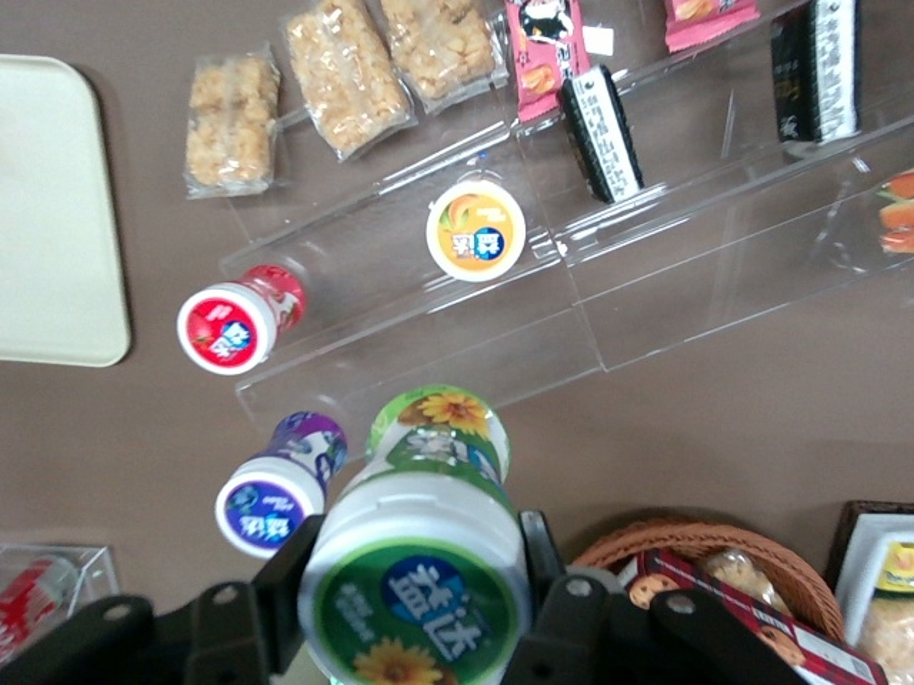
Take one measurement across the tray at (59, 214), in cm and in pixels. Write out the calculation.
Actual size ≈ 27.0 cm
Edges: (65, 63), (65, 364)
Apparent size = 364 − 63 = 301 px
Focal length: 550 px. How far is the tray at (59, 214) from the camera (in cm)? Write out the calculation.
Depth = focal length × actual size / apparent size = 550 × 27.0 / 301 = 49.3 cm
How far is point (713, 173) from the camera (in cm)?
44.1
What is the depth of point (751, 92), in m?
0.421
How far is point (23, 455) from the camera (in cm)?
57.0
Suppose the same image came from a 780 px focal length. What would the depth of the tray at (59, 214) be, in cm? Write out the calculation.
Depth = focal length × actual size / apparent size = 780 × 27.0 / 301 = 70.0 cm
